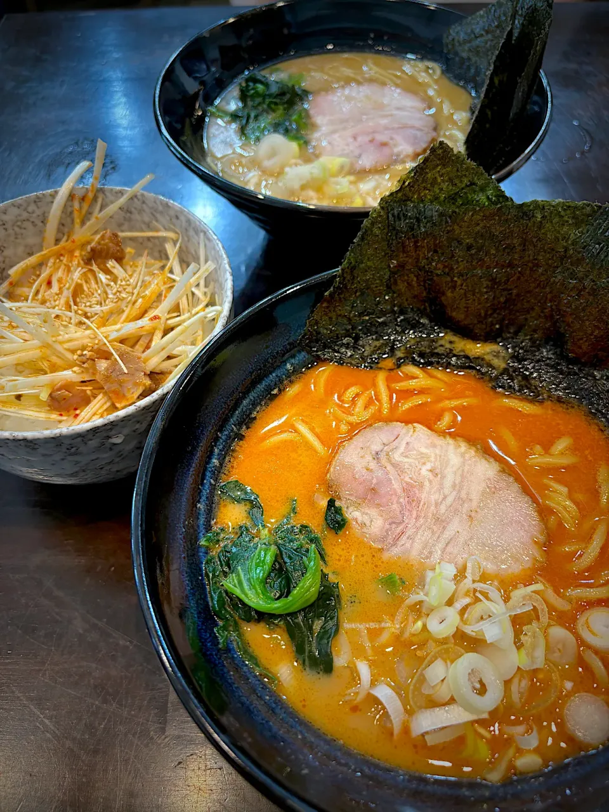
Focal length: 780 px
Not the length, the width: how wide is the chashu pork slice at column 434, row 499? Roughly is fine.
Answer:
~5 centimetres
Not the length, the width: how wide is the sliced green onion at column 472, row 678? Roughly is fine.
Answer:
~2 centimetres
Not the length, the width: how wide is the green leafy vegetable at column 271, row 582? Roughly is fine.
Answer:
~4 centimetres
